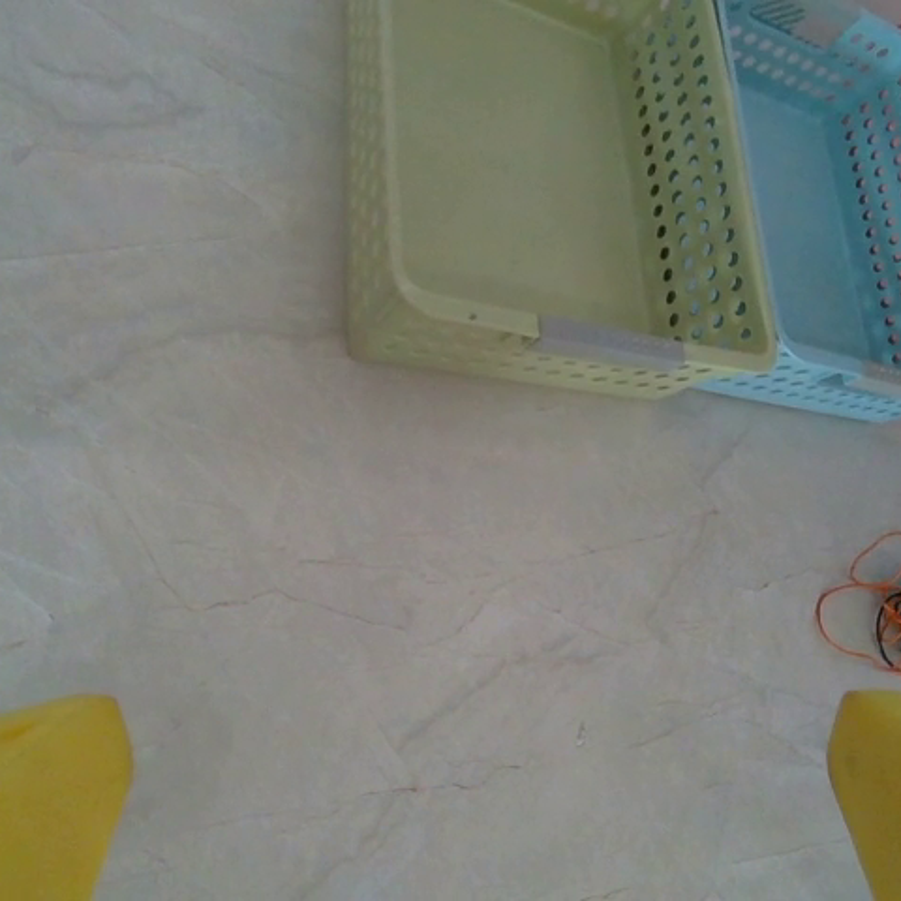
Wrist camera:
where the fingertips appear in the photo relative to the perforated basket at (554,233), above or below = Below.
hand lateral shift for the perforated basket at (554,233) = Right 4.9 cm.
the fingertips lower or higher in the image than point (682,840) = Higher.
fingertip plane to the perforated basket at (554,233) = 38.0 cm.
